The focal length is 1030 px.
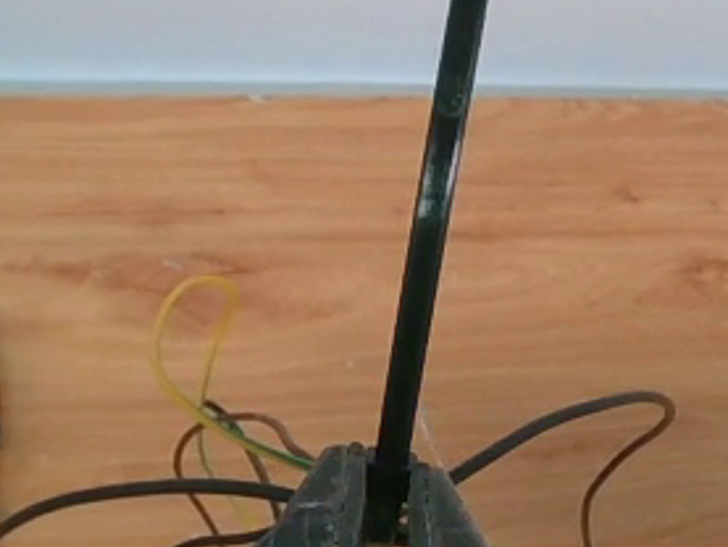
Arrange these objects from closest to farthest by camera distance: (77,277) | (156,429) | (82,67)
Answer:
(156,429)
(77,277)
(82,67)

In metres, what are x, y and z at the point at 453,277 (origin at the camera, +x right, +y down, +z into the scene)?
(0.051, 0.003, 0.588)

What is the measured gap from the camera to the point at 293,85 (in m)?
0.68

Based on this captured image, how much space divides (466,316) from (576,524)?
0.432 ft

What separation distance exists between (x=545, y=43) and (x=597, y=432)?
28.6 centimetres

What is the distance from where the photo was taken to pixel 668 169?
0.67 m

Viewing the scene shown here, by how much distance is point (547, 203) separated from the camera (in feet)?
2.08

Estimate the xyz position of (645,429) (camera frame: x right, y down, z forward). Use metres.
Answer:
(0.150, 0.084, 0.540)

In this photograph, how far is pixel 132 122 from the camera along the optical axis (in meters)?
0.63

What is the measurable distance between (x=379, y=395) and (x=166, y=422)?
0.11m

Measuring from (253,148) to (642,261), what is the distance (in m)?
0.24

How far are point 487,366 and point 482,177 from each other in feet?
0.46

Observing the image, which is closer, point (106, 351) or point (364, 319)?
point (106, 351)

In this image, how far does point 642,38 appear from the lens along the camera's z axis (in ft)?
2.31

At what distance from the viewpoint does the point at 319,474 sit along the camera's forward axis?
13.5cm

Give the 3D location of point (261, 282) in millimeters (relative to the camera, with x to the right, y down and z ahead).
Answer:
(-56, 6, 566)

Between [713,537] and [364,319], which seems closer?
[713,537]

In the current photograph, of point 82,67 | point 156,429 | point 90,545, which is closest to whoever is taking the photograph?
point 90,545

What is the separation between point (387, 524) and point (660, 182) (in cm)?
58.4

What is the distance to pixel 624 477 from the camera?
1.708ft

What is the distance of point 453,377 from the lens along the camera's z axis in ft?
1.79

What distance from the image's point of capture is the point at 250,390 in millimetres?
523

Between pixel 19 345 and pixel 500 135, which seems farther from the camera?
pixel 500 135
